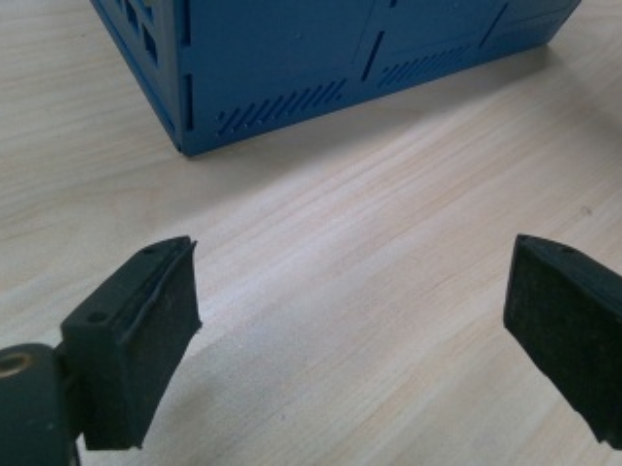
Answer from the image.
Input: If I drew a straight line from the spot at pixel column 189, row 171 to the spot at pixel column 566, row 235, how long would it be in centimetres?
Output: Approximately 16.9 cm.
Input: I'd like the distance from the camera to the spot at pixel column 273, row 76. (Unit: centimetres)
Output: Approximately 15.4 cm.
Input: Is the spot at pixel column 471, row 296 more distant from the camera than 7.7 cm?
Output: Yes.
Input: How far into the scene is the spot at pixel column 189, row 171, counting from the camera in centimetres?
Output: Approximately 16.3 cm.
